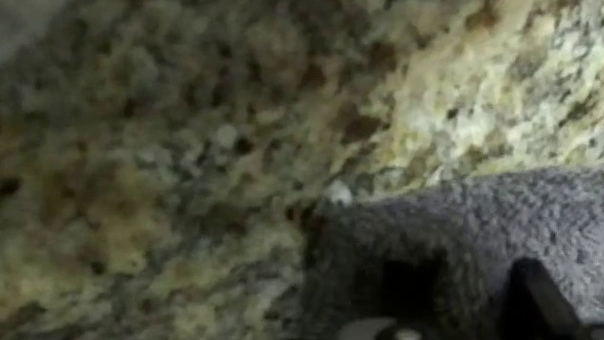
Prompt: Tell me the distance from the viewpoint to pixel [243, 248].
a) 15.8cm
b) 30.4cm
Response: a

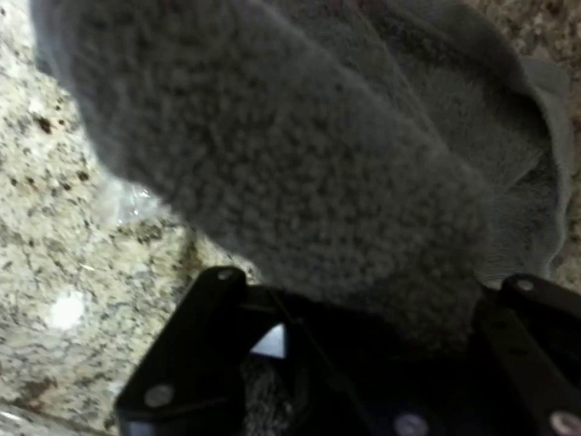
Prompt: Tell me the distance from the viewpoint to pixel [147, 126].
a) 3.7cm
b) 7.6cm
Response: b

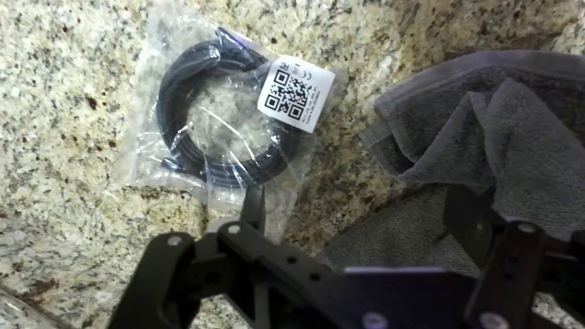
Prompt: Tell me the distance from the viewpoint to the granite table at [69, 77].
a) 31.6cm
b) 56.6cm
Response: a

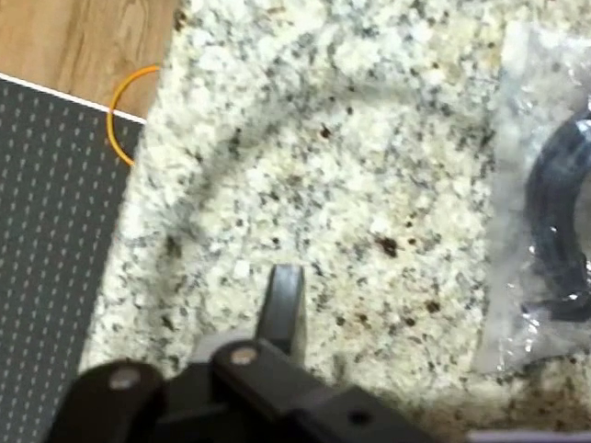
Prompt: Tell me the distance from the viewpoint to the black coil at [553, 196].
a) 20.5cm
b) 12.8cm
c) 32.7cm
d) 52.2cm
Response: c

